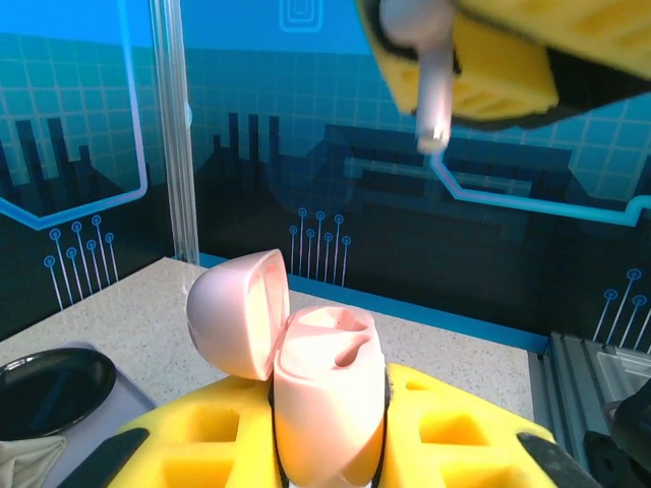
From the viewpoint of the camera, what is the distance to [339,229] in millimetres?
731

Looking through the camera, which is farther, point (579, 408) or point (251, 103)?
point (251, 103)

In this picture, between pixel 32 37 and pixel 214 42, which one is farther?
pixel 214 42

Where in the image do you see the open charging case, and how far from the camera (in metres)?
(326,402), 0.062 metres

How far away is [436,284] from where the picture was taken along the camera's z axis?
69.4 cm

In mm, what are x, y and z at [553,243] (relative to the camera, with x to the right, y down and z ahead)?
(348, 0, 599)

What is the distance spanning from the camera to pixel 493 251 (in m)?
0.64

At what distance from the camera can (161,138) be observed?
0.77 meters

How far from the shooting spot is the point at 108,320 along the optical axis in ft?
2.02

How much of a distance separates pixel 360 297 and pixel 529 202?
327 mm

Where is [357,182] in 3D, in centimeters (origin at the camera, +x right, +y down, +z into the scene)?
(5.5, -10.5, 68.6)

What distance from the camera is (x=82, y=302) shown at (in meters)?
0.66

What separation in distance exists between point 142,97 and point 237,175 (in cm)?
21.5

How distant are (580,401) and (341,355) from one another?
1.882 ft

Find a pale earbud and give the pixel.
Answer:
[432, 94]

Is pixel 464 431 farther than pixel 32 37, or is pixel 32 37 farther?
pixel 32 37

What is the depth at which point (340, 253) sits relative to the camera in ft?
2.45

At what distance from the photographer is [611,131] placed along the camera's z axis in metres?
0.53

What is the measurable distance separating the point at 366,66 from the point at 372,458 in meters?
0.63
